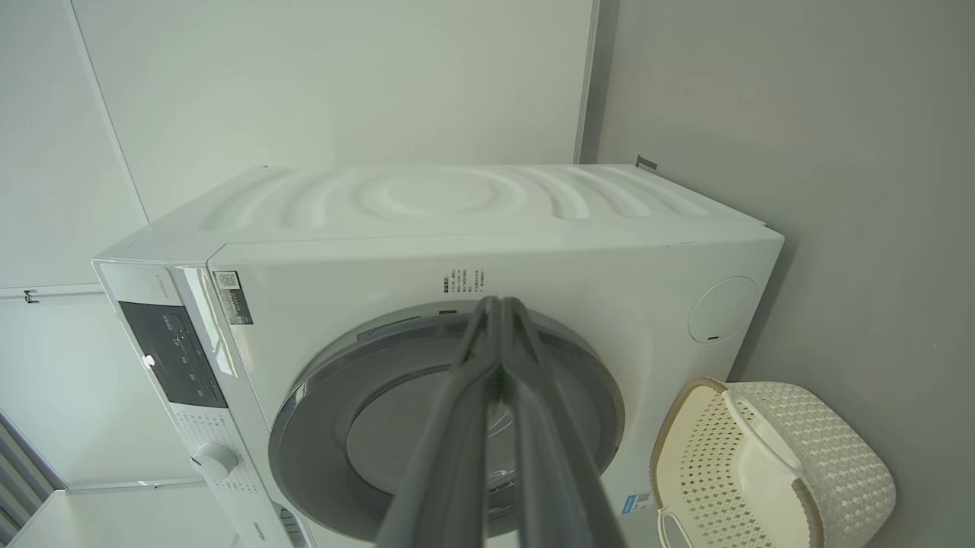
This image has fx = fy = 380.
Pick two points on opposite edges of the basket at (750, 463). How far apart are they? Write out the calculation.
Real size: about 26.2 cm
Edges: (651, 463), (882, 463)
Apparent size = 882 - 651 = 231 px
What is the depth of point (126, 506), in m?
1.172
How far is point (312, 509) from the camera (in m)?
0.439
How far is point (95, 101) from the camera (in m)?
0.740
